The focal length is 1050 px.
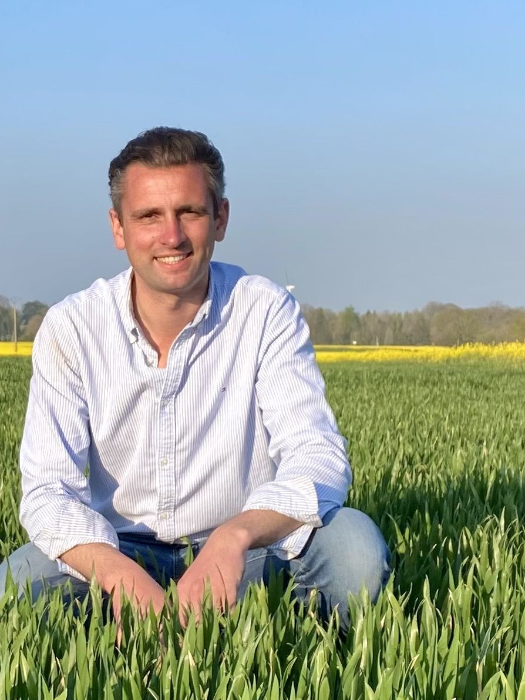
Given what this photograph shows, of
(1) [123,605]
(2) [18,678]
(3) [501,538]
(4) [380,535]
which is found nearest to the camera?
(2) [18,678]

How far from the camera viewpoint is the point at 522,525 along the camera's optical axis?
418cm

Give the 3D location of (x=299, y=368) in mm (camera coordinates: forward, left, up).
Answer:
(2965, -102, -53)

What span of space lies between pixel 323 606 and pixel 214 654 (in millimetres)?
821

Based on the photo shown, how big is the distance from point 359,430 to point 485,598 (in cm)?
499

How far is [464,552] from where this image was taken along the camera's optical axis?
3.63 m

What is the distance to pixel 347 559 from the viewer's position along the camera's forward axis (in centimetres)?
274

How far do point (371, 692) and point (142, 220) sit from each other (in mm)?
1418

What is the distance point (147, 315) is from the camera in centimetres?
297

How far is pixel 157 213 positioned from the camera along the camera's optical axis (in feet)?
8.93

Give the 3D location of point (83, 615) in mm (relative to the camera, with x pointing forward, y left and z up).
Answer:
(2284, 396, -587)

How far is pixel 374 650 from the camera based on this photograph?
219 cm

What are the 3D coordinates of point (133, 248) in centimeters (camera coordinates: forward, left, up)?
(277, 35, 27)

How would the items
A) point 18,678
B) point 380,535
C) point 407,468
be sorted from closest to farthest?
point 18,678 → point 380,535 → point 407,468

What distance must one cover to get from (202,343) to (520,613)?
110 cm

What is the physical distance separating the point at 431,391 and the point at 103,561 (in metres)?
13.4

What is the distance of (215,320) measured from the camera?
9.85 ft

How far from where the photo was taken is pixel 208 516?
9.85 feet

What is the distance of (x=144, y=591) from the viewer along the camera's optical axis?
236 centimetres

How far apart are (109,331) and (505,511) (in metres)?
2.02

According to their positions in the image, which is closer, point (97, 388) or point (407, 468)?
point (97, 388)

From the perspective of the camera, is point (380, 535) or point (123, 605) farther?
point (380, 535)

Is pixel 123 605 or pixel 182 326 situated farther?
pixel 182 326
